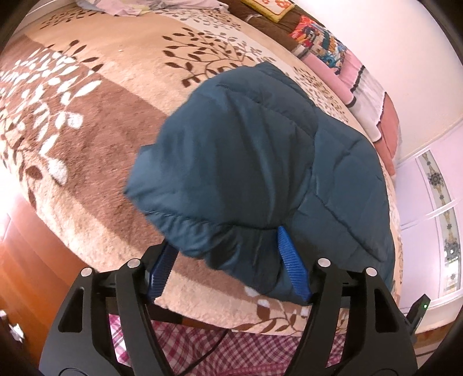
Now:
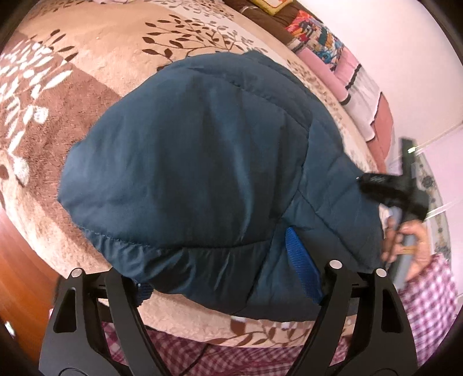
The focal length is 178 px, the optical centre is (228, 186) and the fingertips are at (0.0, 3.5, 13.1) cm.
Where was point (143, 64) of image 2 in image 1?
[169, 77]
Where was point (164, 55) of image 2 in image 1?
[185, 68]
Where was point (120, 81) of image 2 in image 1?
[150, 92]
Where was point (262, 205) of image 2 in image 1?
[281, 199]
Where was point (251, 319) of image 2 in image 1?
[278, 301]
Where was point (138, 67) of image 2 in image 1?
[164, 79]
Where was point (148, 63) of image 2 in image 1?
[173, 75]
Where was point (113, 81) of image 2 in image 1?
[144, 93]
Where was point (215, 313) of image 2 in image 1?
[244, 298]
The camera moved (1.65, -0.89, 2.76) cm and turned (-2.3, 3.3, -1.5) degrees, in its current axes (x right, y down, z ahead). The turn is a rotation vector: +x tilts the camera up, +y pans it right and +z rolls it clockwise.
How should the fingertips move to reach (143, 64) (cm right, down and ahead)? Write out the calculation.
Match in image 1: (169, 77)
Lens distortion: too large to triangulate
Depth ≈ 16.6 cm
Right of the camera ≈ -10.7 cm
Down from the camera ≈ -15.5 cm
Offset = (right, down, depth) - fingertips = (-10.7, -15.5, 16.6) - (0.0, 3.5, 13.1) = (-10.7, -19.0, 3.5) cm
Between the fingers? no
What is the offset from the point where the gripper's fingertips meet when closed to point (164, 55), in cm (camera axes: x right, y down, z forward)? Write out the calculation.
Match in image 1: (185, 68)
Lens distortion: too large to triangulate
Depth ≈ 18.9 cm
Right of the camera ≈ -9.1 cm
Down from the camera ≈ -18.7 cm
Offset = (right, down, depth) - fingertips = (-9.1, -18.7, 18.9) - (0.0, 3.5, 13.1) = (-9.1, -22.2, 5.8) cm
Between the fingers? no
